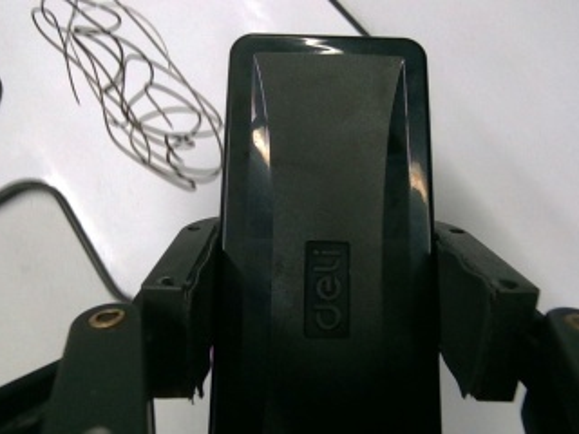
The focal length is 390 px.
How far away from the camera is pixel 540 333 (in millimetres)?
62

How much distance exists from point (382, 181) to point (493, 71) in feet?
0.484

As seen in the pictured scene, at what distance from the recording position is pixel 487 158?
6.89 inches

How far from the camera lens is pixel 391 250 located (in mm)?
76

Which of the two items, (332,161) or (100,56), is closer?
(332,161)

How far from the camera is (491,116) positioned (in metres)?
0.181

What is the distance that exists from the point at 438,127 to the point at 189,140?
11.3cm

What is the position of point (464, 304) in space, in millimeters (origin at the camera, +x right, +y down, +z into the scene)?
(30, 15, 69)

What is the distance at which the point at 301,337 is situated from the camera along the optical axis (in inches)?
2.84

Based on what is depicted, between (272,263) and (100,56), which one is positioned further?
(100,56)

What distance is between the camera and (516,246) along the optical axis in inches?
6.45

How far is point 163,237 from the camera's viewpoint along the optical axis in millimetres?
162

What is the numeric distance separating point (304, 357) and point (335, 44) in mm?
64

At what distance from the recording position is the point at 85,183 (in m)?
0.170

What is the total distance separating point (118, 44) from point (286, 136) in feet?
0.509

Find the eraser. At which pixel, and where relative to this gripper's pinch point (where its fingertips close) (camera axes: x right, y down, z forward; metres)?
(328,208), offset (0.002, -0.008, -0.036)

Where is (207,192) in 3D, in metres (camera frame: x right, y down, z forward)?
(-0.035, -0.010, 0.168)

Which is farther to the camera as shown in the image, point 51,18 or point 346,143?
point 51,18
